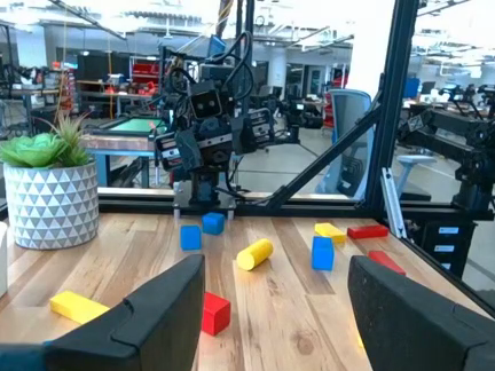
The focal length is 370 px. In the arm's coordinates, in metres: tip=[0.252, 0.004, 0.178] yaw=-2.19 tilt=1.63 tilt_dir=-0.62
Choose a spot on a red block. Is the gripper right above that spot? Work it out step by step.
Red block: pixel (215, 315)
Where the gripper would land: below the image
Error right in the image ≈ -0.038 m
Error up in the image ≈ 0.245 m
Image right, in the arm's axes = (cos(yaw), sin(yaw)) = (cos(-2.19), sin(-2.19)) = (-0.580, -0.814)
Image up, in the arm's axes = (-sin(yaw), cos(yaw)) = (0.814, -0.580)
Move = error right · image right + error up · image up = -0.038 · (-0.580, -0.814) + 0.245 · (0.814, -0.580) = (0.221, -0.111) m
New position = tip + move = (0.252, 0.004) + (0.221, -0.111) = (0.473, -0.107) m
Distance to move = √(0.221² + (-0.111)²) = 0.247 m
Lined up (within 0.02 m)? 0.247 ≥ 0.02, so no
